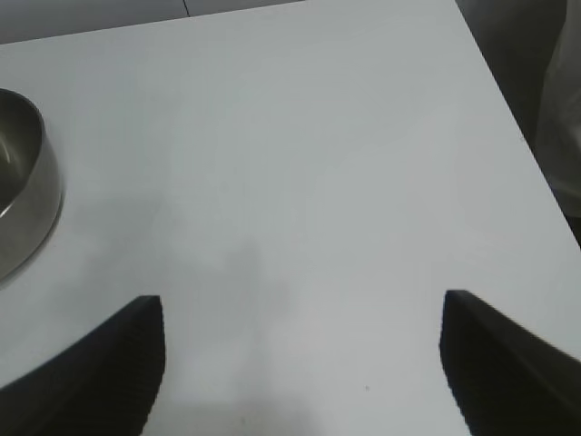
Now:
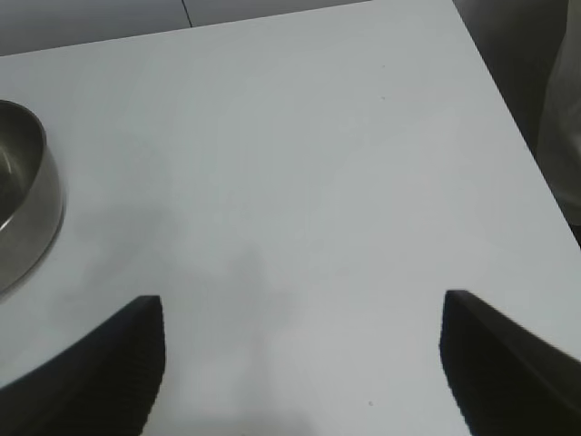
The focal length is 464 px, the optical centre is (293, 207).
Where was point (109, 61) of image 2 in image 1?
[108, 50]
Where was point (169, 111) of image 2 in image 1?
[168, 101]
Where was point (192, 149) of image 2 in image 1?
[192, 140]
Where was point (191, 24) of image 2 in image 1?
[188, 14]
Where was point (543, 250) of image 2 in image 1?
[540, 244]
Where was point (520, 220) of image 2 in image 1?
[518, 214]
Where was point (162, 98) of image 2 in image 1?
[161, 89]
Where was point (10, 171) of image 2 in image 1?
[8, 160]
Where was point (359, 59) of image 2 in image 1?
[360, 52]
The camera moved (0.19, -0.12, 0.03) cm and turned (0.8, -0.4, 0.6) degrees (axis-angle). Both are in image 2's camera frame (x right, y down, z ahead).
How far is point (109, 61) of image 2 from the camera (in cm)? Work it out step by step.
Same point in image 1: (108, 50)
Lens distortion: small
With the camera's turn undone = (108, 50) rotated by (-0.8, 0.4, -0.6) degrees = (111, 60)
Parallax in x = 111 - 109 = 2 px, too small to triangulate
Estimated depth ≈ 55.9 cm
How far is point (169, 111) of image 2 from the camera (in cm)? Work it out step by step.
Same point in image 1: (168, 101)
Lens distortion: small
With the camera's turn undone = (168, 101) rotated by (-0.8, 0.4, -0.6) degrees = (171, 109)
Parallax in x = 171 - 169 = 2 px, too small to triangulate
Estimated depth ≈ 49.1 cm
